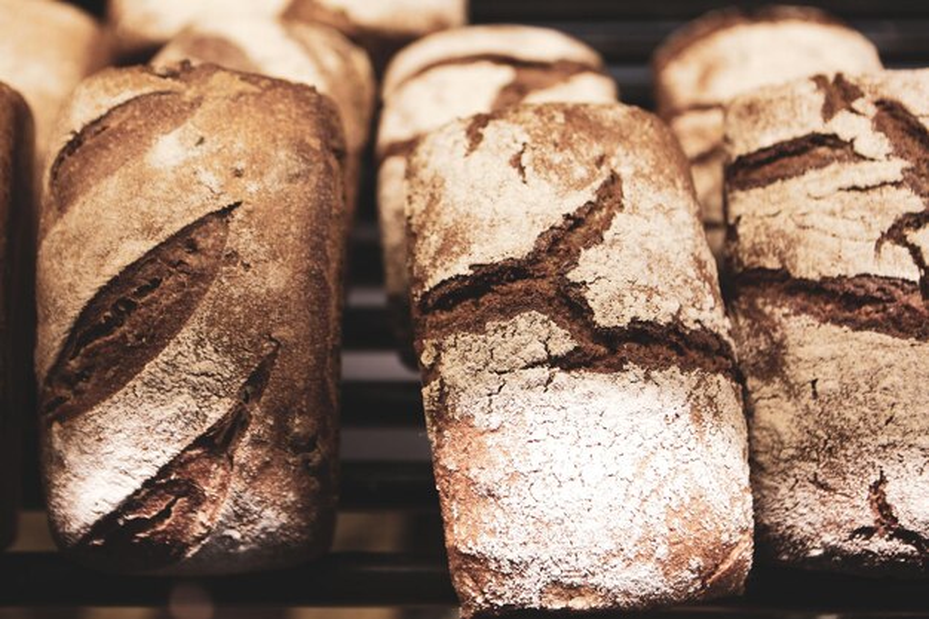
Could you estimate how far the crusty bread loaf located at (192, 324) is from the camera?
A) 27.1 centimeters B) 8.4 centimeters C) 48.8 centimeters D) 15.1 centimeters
C

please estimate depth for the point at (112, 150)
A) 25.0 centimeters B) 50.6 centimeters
B

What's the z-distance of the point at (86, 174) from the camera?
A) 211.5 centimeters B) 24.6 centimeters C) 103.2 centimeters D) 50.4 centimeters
D

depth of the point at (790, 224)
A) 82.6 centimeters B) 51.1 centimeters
B

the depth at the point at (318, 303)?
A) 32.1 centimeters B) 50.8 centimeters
B

